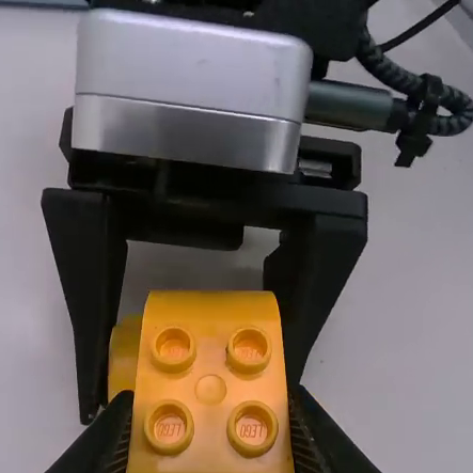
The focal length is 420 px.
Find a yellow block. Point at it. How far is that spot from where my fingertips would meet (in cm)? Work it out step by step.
Where the fingertips would meet: pixel (210, 411), depth ~ 9.5 cm
Yellow block: pixel (210, 470), depth ~ 7.8 cm
Forward = object depth - fingertip depth = 7.8 - 9.5 = -1.7 cm
Right of the fingertips ~ 0.0 cm
Down from the fingertips ~ 0.5 cm
Straight-line distance = sqrt(forward**2 + right**2 + down**2) = sqrt((-1.7)**2 + 0.0**2 + 0.5**2) = 1.8 cm
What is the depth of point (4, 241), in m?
0.207
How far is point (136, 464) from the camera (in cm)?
7.9
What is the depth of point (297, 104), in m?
0.075
